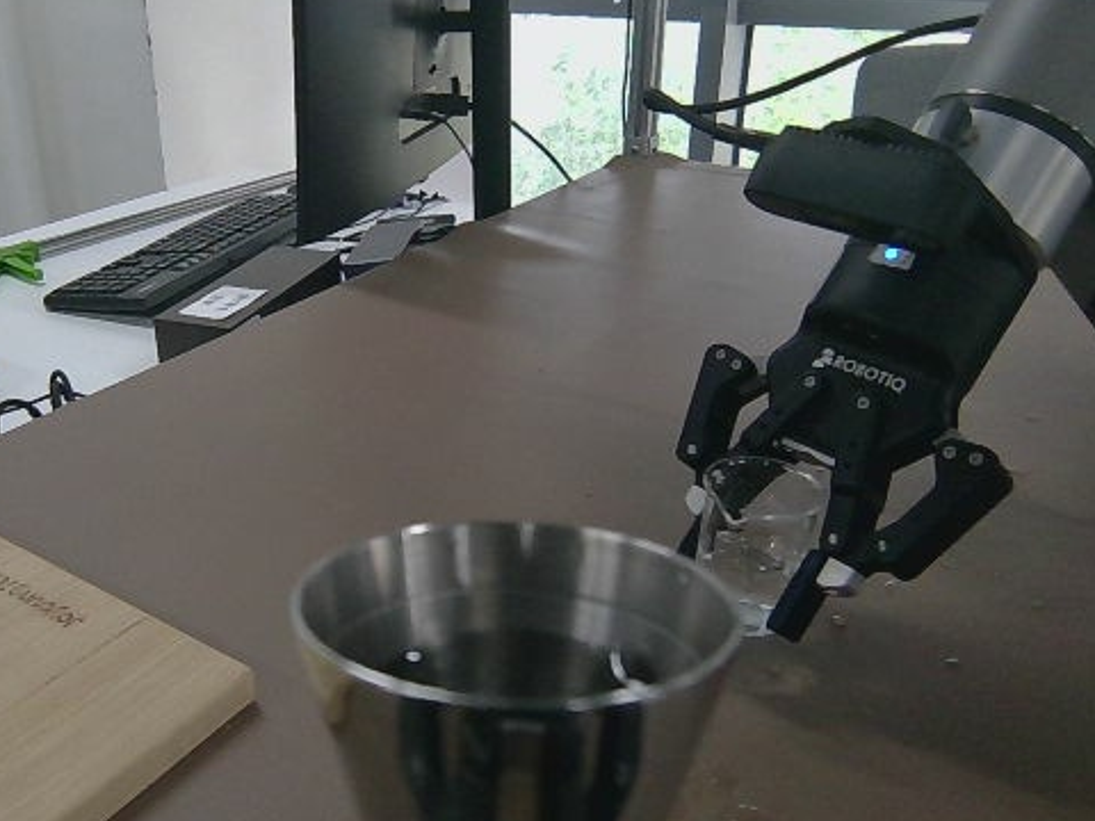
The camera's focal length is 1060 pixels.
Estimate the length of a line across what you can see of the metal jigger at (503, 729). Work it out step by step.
Physical span ≈ 7.3 cm
Opposite edges: (331, 729), (701, 729)
Span in pixels = 701 - 331 = 370 px
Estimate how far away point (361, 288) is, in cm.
91.5
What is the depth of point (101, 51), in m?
2.325
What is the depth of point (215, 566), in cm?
53.6
